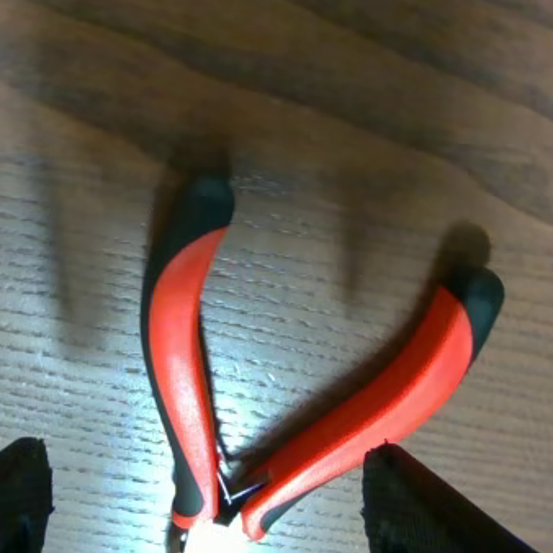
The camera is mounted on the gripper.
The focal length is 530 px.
### left/right distance from the fingertips to the pliers
Report lengths in centimetres.
4.2 centimetres to the right

### What's the distance from my viewpoint to the pliers, in centimetres?
roughly 11.7 centimetres

